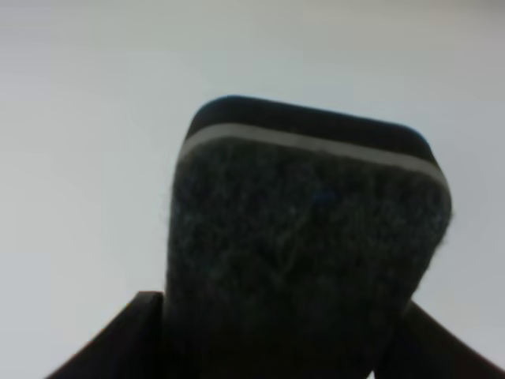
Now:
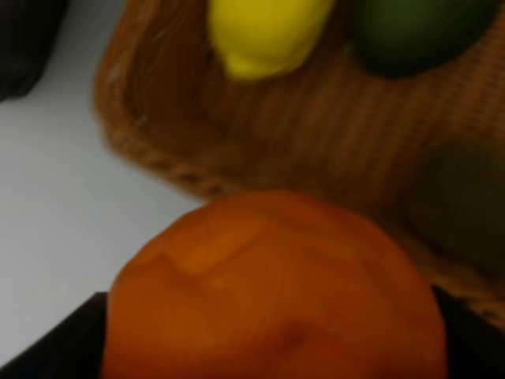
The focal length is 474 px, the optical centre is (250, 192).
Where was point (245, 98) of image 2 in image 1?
out of view
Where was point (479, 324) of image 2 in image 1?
on the gripper
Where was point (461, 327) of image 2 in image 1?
on the gripper
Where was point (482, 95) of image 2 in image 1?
out of view
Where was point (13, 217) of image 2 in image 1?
[113, 75]
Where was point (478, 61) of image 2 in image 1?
out of view
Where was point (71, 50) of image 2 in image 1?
out of view
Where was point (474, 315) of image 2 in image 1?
on the gripper
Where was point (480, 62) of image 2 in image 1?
out of view
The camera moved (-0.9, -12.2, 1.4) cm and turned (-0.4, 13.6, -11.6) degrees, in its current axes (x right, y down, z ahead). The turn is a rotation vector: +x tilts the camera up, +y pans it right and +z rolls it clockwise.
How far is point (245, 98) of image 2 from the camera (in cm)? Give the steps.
Same point in image 1: out of view, so can't triangulate
Depth ≈ 28.7 cm
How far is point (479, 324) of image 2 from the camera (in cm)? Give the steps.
Same point in image 1: it moves with the camera, so can't triangulate
Depth ≈ 9.9 cm
